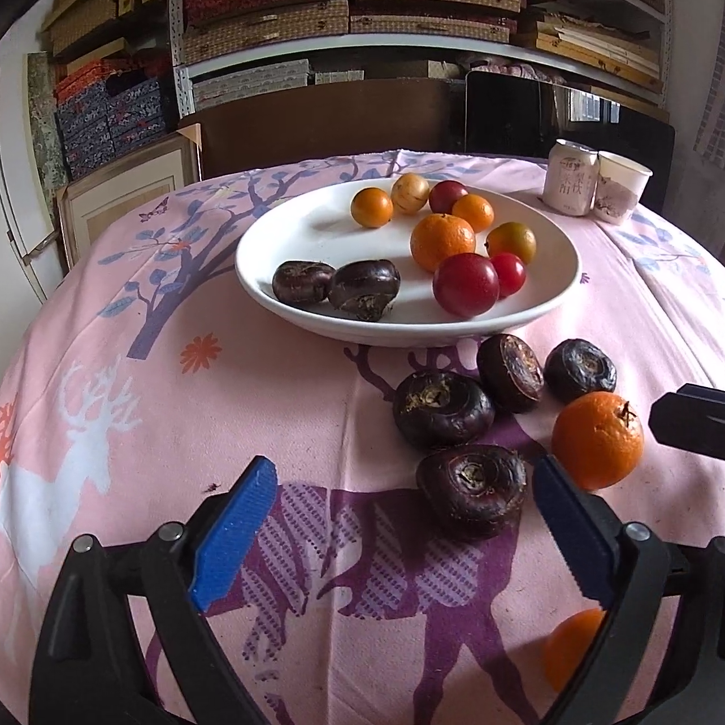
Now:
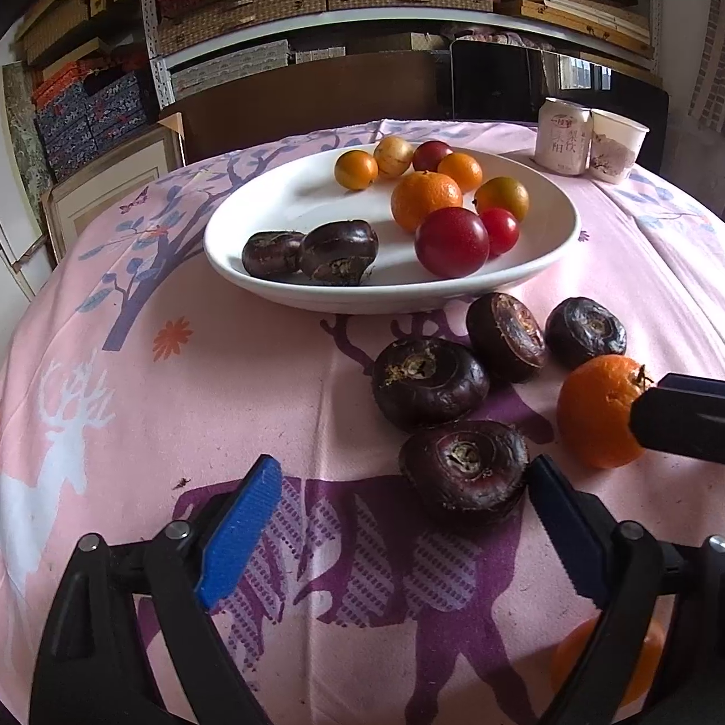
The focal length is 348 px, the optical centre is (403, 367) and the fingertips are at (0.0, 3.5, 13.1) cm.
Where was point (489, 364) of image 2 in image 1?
[494, 396]
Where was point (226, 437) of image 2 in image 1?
[256, 449]
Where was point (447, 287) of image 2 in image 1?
[461, 328]
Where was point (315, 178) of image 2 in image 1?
[336, 210]
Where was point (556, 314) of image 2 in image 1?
[555, 354]
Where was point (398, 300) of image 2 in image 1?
[417, 337]
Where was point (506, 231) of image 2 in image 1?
[514, 275]
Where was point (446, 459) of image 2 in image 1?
[456, 477]
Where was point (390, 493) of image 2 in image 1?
[406, 503]
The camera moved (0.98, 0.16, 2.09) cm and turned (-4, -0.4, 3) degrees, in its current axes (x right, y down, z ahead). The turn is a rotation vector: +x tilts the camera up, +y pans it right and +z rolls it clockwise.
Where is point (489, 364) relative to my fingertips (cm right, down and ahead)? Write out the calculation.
In image 1: (494, 396)
Lens distortion: small
With the camera's turn undone = (494, 396) rotated by (4, 0.4, -3) degrees = (497, 367)
Disparity in x = 497 - 489 = 8 px, too small to triangulate
Depth ≈ 13.6 cm
Right of the camera = (x - centre x) · depth / focal length = (489 - 403) · 13.6 / 348 = 3.4 cm
Down from the camera = (y - centre y) · depth / focal length = (364 - 367) · 13.6 / 348 = -0.1 cm
Offset = (right, down, depth) - fingertips = (3.4, -0.1, 13.6) - (0.0, 3.5, 13.1) = (3.4, -3.6, 0.5) cm
Would the fingertips close on that exact spot? no
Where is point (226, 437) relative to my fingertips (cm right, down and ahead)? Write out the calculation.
In image 1: (256, 449)
Lens distortion: too large to triangulate
Depth ≈ 13.7 cm
Right of the camera ≈ -7.8 cm
Down from the camera ≈ 3.1 cm
Offset = (right, down, depth) - fingertips = (-7.8, 3.1, 13.7) - (0.0, 3.5, 13.1) = (-7.8, -0.4, 0.6) cm
Would the fingertips close on that exact spot? no
